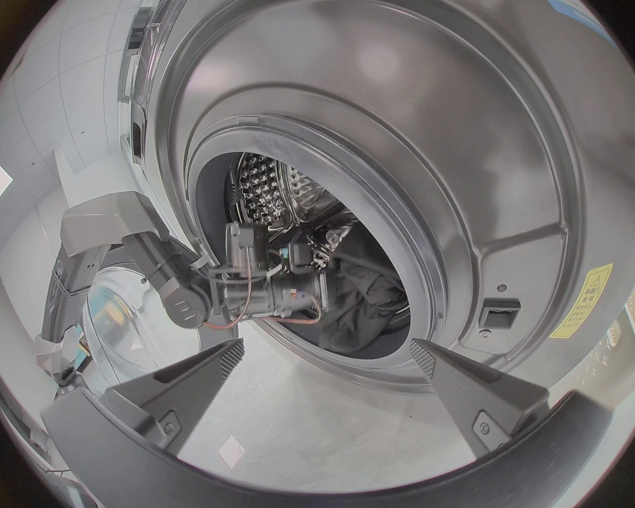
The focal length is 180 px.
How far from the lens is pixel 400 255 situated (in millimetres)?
82

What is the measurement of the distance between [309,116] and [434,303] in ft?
0.378

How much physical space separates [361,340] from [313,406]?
1.308 feet

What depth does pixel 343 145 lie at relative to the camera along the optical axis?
6.7cm

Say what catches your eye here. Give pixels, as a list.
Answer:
- garment (360, 302)

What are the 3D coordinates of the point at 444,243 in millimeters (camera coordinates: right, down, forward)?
(56, -5, 69)

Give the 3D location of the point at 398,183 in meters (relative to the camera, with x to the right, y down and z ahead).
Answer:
(0.033, -0.029, 0.066)

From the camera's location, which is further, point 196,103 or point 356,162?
point 196,103

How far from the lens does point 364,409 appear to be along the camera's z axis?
38.3 cm

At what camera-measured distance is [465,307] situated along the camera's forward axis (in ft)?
0.261

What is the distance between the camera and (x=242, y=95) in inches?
2.89

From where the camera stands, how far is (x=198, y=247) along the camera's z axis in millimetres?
298

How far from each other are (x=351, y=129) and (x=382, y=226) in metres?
0.044

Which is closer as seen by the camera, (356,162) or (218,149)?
(356,162)

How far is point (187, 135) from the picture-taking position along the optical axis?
12.3 centimetres

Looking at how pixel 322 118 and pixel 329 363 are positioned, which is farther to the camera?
pixel 329 363

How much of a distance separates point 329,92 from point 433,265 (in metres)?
0.089

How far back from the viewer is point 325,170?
0.076 m
